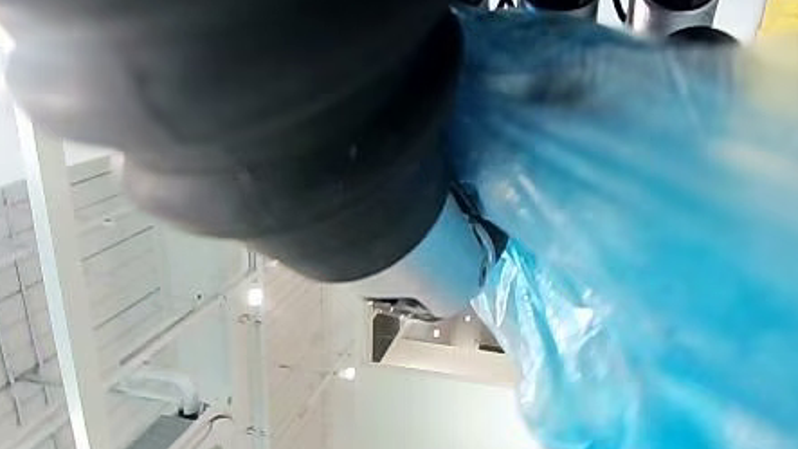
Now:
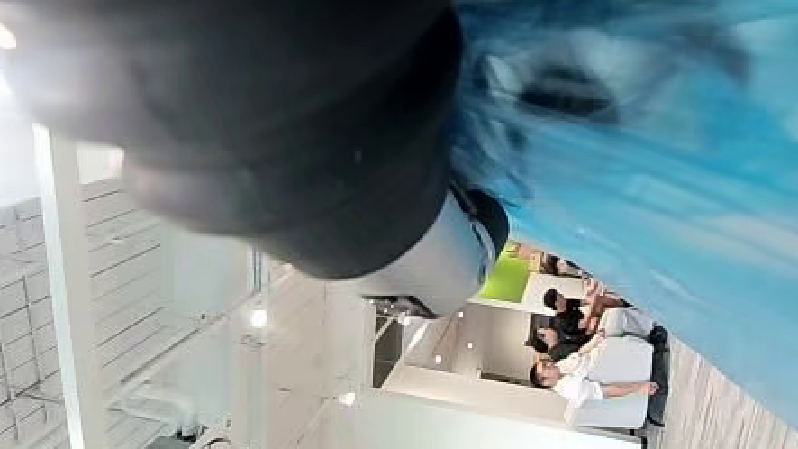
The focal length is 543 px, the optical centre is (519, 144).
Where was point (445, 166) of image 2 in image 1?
on the gripper
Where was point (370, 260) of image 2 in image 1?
on the gripper
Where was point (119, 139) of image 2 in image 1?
on the gripper
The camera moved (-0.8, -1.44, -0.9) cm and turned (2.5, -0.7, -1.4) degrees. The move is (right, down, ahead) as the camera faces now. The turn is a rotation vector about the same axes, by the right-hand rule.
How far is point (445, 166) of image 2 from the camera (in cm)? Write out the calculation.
Same point in image 1: it moves with the camera, so can't triangulate
Estimated depth ≈ 8.1 cm
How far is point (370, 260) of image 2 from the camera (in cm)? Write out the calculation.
Same point in image 1: it moves with the camera, so can't triangulate
Estimated depth ≈ 8.5 cm
